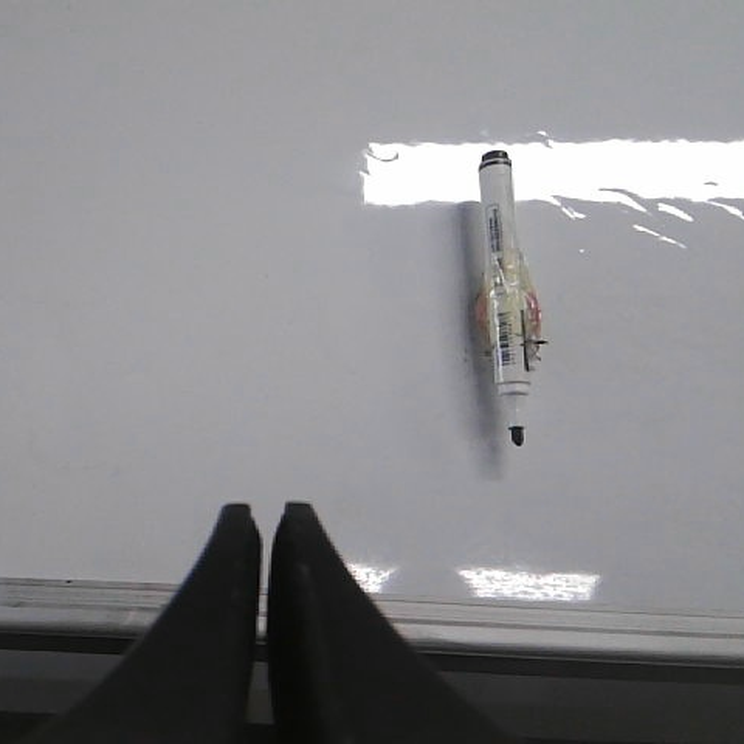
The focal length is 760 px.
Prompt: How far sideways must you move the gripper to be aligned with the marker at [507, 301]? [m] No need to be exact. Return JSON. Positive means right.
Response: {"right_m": 0.11}

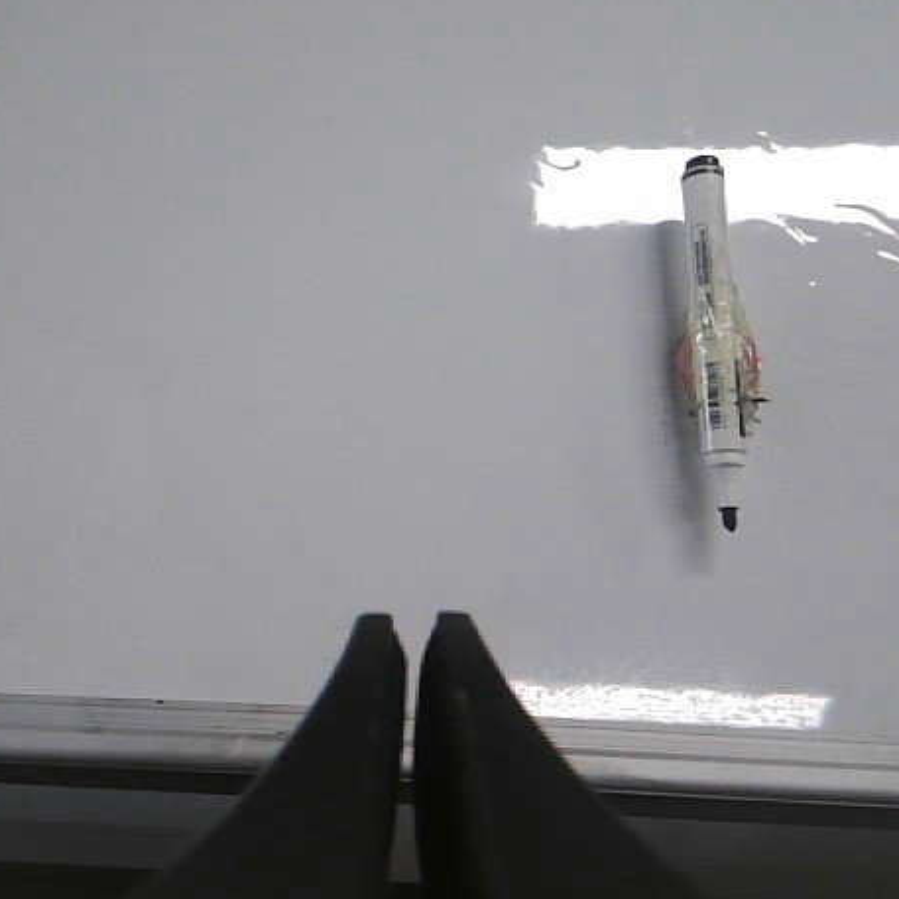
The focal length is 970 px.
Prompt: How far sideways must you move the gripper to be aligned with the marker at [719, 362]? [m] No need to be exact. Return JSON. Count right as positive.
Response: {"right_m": 0.11}

